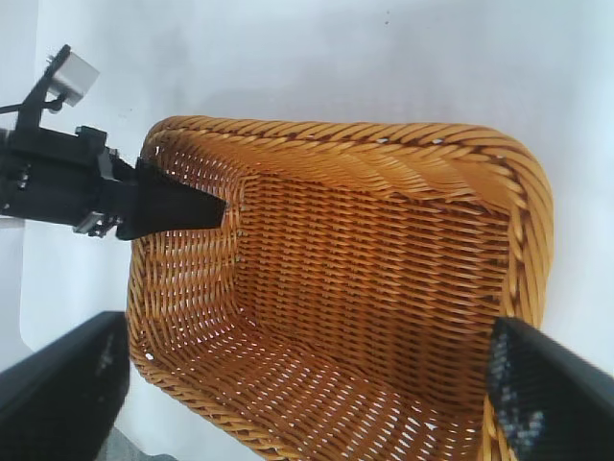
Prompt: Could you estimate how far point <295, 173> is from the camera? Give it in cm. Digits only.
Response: 34.7

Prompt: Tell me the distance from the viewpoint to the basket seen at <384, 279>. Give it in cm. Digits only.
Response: 32.5

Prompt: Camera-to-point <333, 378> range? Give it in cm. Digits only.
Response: 33.4

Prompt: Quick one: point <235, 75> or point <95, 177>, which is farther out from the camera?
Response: point <235, 75>

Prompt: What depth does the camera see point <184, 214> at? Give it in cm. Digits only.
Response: 32.1

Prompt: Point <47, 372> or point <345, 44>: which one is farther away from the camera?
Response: point <345, 44>

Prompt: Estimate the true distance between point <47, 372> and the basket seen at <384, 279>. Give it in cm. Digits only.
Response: 25.6

